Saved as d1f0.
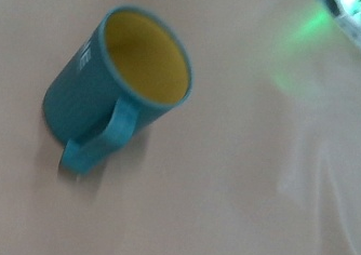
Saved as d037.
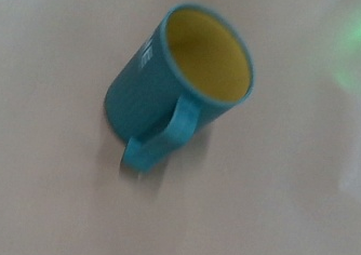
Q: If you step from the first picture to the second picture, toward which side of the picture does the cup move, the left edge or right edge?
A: right edge
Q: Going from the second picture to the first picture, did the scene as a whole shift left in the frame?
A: yes
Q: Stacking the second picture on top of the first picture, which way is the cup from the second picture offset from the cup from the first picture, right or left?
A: right
